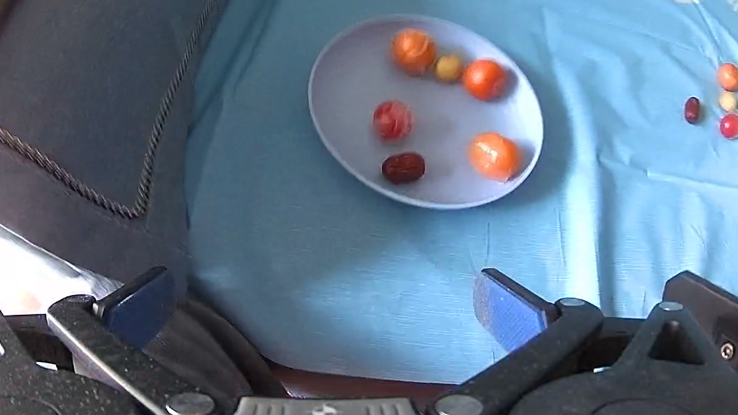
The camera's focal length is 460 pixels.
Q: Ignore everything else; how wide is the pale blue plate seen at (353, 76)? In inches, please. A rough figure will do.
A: Looks like 8 inches.
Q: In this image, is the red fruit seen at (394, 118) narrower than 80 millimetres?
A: yes
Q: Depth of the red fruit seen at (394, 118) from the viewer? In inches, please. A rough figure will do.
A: Close to 14 inches.
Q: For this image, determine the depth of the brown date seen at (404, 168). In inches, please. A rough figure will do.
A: 13 inches, roughly.
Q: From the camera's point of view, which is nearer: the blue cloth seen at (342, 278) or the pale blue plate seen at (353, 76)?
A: That would be the blue cloth.
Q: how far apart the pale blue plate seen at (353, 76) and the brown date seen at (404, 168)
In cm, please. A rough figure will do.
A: Just about 10 centimetres.
